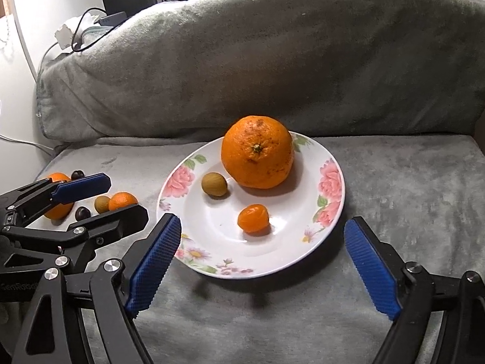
The large orange at x=256, y=147 width, in inches? Digits only.
Answer: 3
Find the distance between the blanket-covered backrest at x=343, y=57 and the flowered white plate at x=305, y=207. In inches, please. Digits only.
Answer: 6
Please tell me the depth of the large orange at x=256, y=147 as seen from the camera. In inches, please. Digits only.
Answer: 8
